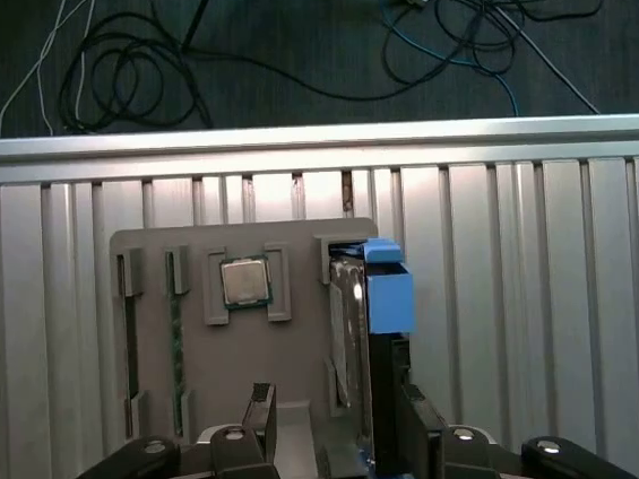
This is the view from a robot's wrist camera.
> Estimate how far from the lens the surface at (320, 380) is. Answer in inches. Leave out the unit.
13.7
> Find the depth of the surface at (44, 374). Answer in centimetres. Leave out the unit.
34.4
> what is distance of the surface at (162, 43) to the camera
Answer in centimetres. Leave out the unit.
119.4
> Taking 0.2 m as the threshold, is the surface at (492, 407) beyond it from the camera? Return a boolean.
true
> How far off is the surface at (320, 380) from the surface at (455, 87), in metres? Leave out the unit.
1.106
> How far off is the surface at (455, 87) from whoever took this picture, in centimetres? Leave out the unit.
124.1
